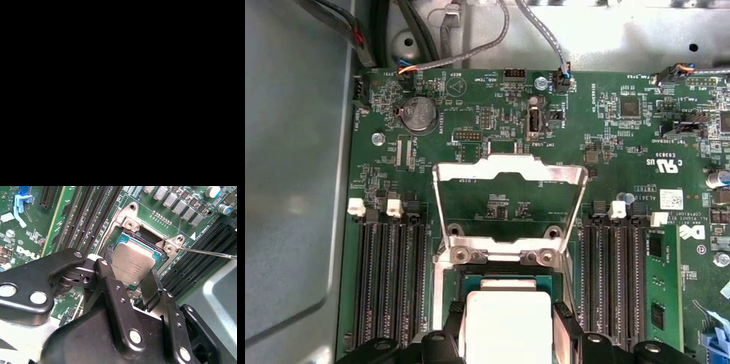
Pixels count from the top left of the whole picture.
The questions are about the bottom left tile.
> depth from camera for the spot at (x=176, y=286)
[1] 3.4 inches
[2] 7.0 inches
[2] 7.0 inches
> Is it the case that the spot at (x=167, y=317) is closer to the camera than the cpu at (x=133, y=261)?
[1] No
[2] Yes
[2] Yes
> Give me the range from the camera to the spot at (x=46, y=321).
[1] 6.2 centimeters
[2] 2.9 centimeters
[1] 6.2 centimeters
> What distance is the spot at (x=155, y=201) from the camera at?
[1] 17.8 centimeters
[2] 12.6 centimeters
[2] 12.6 centimeters
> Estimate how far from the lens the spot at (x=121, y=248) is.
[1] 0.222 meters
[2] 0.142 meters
[2] 0.142 meters
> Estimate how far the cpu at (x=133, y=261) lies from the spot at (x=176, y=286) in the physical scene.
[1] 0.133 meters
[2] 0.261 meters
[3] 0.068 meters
[3] 0.068 meters
